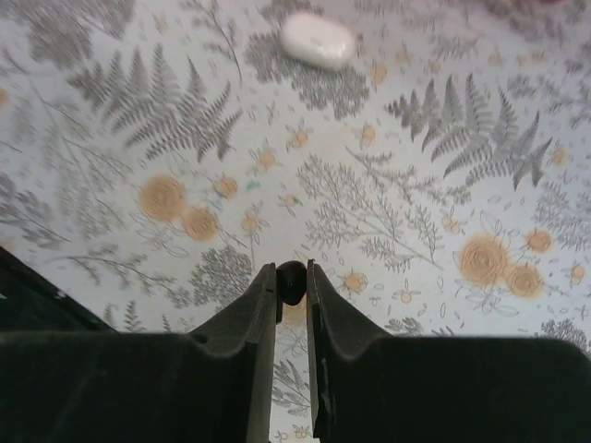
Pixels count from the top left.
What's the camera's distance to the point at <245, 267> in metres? 0.316
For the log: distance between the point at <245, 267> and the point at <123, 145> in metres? 0.153
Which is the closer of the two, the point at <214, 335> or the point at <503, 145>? point at <214, 335>
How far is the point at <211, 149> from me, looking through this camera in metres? 0.321
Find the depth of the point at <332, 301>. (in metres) 0.101
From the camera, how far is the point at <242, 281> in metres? 0.315
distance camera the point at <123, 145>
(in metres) 0.319
